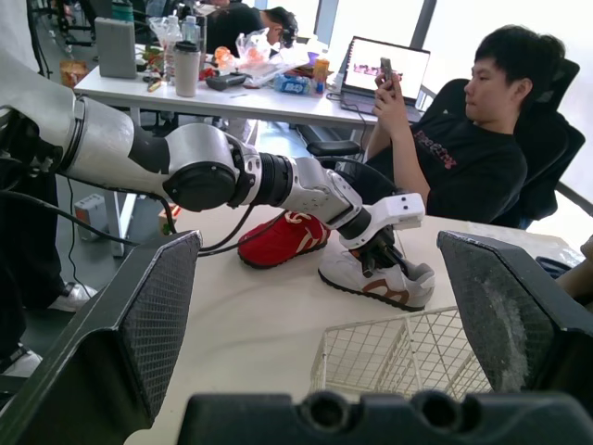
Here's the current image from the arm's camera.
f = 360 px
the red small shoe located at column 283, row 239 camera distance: 53.1 centimetres
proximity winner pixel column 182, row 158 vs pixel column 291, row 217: pixel column 182, row 158
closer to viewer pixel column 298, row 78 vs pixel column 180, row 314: pixel column 180, row 314
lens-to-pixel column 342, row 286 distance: 51.0 centimetres
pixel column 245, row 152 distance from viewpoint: 37.4 centimetres
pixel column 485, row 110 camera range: 96.1 centimetres
